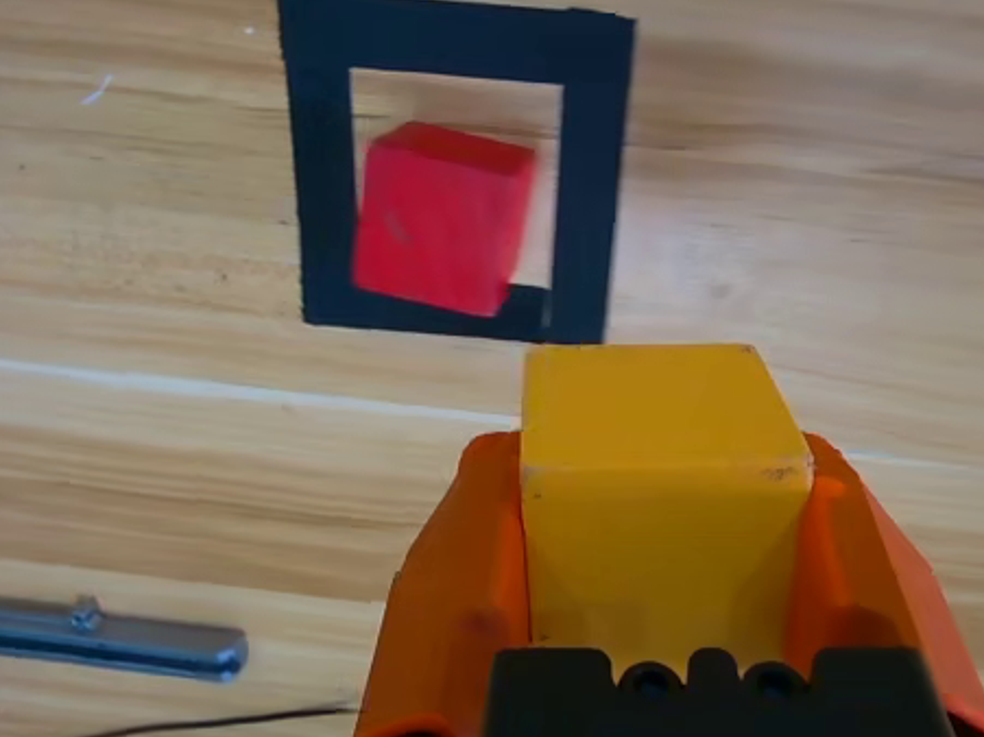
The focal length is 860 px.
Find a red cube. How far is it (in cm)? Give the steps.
Location: (441, 219)
Edge pixels: (420, 302), (458, 132)
Size in pixels = √((458 − 420)² + (302 − 132)²) = 174 px
True size ≈ 5.0 cm
Depth = focal length × true size ÷ size in pixels = 860 × 5.0 ÷ 174 = 24.7 cm
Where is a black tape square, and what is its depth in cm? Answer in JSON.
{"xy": [317, 155], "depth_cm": 26.1}
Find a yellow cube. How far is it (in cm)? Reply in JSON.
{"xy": [657, 496], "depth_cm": 11.9}
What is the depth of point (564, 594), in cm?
12.7
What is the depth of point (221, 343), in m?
0.292
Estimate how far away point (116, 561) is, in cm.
34.0
